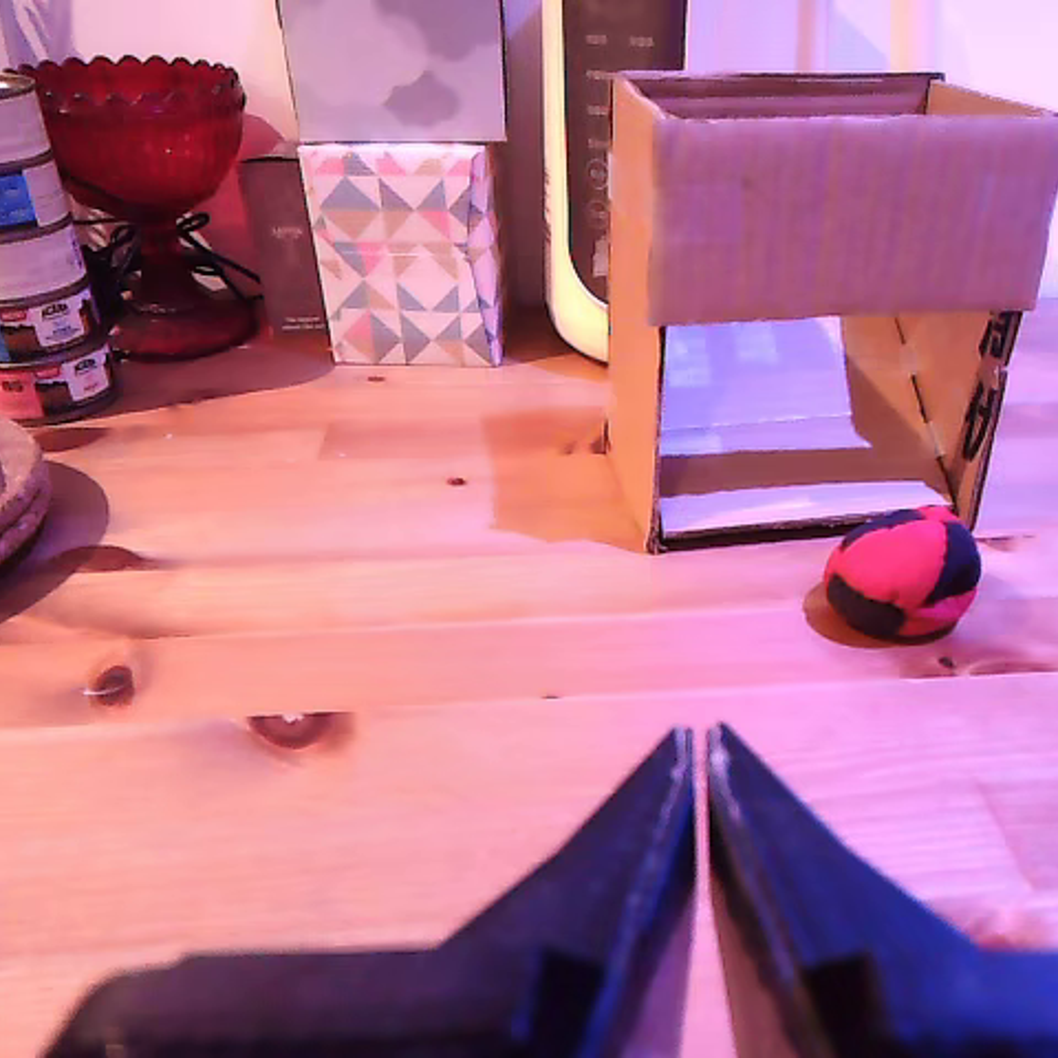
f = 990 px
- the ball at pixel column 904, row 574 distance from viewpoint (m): 0.35
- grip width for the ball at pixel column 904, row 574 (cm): 5
